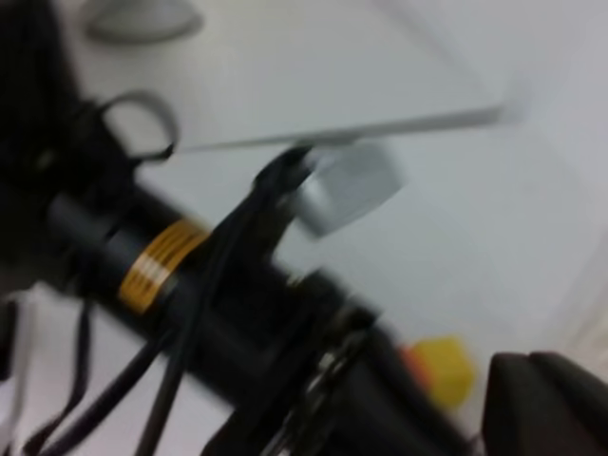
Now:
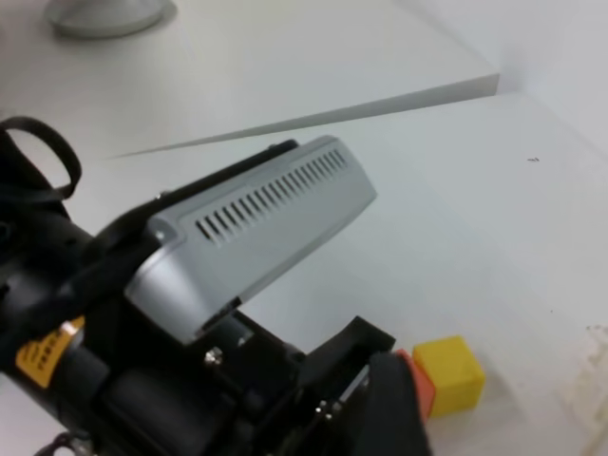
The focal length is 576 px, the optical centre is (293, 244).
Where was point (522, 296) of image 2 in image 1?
[512, 307]
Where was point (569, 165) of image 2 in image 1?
[561, 194]
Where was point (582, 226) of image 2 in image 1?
[570, 249]
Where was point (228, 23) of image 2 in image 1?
[252, 37]
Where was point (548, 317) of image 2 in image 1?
[534, 327]
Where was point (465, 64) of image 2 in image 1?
[471, 94]
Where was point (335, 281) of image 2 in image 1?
[344, 280]
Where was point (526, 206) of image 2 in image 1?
[520, 228]
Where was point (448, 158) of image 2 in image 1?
[452, 178]
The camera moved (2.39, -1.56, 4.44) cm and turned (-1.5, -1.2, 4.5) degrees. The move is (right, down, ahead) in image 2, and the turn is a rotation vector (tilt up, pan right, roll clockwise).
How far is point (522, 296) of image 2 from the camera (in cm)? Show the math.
In image 1: (512, 307)
Lens distortion: small
With the camera's turn undone = (512, 307) rotated by (1.5, 1.2, -4.5) degrees = (529, 274)
Parallax in y = 274 - 296 = -22 px
Pixels from centre = 274 - 244 = 30 px
Depth = (focal length × move down - pixels from centre × move ahead) / parallax = (576 × (-1.56) - 30 × 4.44) / (-22) = (-898.56 - 133.2) / (-22) = -1031.76 / (-22) = 46.9 cm
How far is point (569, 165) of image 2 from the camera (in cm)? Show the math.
In image 1: (561, 194)
Lens distortion: small
With the camera's turn undone = (561, 194) rotated by (1.5, 1.2, -4.5) degrees = (571, 157)
Parallax in y = 157 - 165 = -8 px, too small to triangulate
Depth ≈ 59.2 cm
